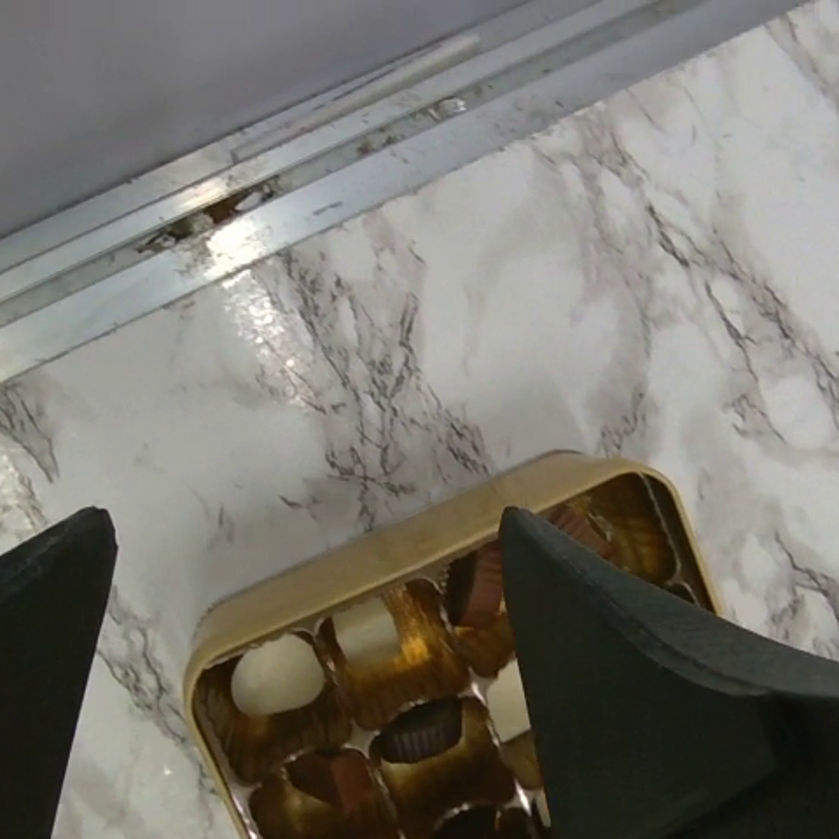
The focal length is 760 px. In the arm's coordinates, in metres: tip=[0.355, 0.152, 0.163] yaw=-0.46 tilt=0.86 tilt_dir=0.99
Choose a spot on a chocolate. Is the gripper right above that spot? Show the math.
Chocolate: at (423, 733)
Spot straight below the gripper: (266, 469)
Gap right in the image ≈ 0.051 m
Gap up in the image ≈ -0.087 m
Image right, in the arm's axes = (cos(yaw), sin(yaw)) = (cos(-0.46), sin(-0.46)) = (0.896, -0.444)
Image up, in the arm's axes = (-sin(yaw), cos(yaw)) = (0.444, 0.896)
Move = gap right × image right + gap up × image up = 0.051 × (0.896, -0.444) + (-0.087) × (0.444, 0.896) = (0.007, -0.101) m
Target = tip + move = (0.355, 0.152) + (0.007, -0.101) = (0.362, 0.051) m
Distance to move = √(0.007² + (-0.101)²) = 0.101 m
Lined up (within 0.02 m)? 0.101 ≥ 0.02, so no
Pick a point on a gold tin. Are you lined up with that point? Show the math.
Gold tin: at (310, 776)
Spot straight below the gripper: (266, 469)
Gap right in the image ≈ 0.012 m
Gap up in the image ≈ -0.100 m
Image right, in the arm's axes = (cos(yaw), sin(yaw)) = (cos(-0.46), sin(-0.46)) = (0.896, -0.444)
Image up, in the arm's axes = (-sin(yaw), cos(yaw)) = (0.444, 0.896)
Move = gap right × image right + gap up × image up = 0.012 × (0.896, -0.444) + (-0.100) × (0.444, 0.896) = (-0.034, -0.095) m
Target = tip + move = (0.355, 0.152) + (-0.034, -0.095) = (0.321, 0.057) m
Distance to move = √((-0.034)² + (-0.095)²) = 0.101 m
Lined up (within 0.02 m)? 0.101 ≥ 0.02, so no
